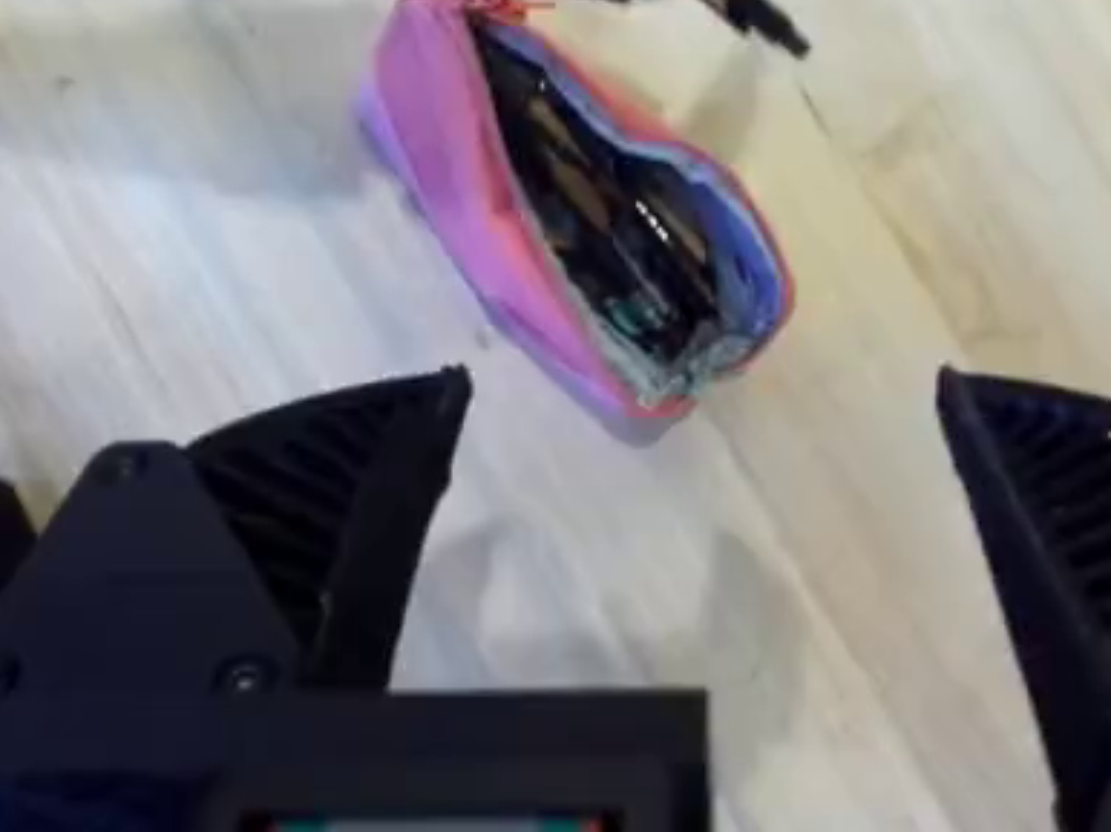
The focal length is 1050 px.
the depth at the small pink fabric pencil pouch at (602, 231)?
19.1 in
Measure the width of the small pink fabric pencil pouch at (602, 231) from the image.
4.2 in
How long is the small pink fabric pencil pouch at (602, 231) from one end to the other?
8.6 in
